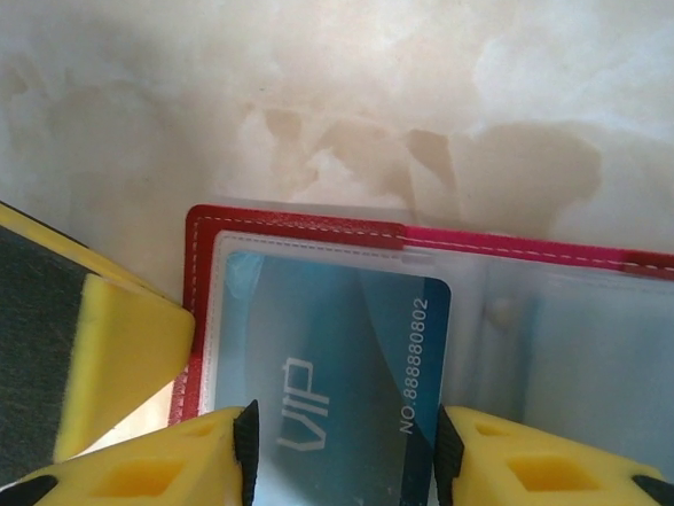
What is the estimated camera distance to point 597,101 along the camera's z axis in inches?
3.47

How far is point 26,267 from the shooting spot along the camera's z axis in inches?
2.96

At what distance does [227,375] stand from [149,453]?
39 mm

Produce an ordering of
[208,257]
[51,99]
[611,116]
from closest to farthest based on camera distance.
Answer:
[611,116], [208,257], [51,99]

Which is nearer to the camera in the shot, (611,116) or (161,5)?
(611,116)

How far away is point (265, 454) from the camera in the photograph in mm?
105

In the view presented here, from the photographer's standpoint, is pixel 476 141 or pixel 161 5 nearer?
pixel 476 141

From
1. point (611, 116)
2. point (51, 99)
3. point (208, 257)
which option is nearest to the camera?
point (611, 116)

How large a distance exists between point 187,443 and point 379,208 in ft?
0.204

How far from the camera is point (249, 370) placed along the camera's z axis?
106mm

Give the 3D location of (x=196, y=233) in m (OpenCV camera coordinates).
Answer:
(-0.037, -0.005, 0.118)

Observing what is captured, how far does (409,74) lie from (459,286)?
0.158 feet

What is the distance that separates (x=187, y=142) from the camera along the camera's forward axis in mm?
121

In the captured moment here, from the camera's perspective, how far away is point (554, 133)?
0.091m

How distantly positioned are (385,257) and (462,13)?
0.180ft

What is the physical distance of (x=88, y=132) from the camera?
0.133m

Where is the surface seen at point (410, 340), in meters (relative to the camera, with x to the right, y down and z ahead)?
(0.015, 0.018, 0.093)

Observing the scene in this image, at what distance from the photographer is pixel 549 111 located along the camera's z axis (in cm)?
9.1

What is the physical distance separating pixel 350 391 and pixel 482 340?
0.030m

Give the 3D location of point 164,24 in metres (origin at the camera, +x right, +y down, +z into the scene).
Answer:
(-0.047, -0.062, 0.122)

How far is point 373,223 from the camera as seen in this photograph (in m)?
0.104

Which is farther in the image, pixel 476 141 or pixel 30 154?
pixel 30 154

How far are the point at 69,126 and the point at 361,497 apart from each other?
13.1 cm
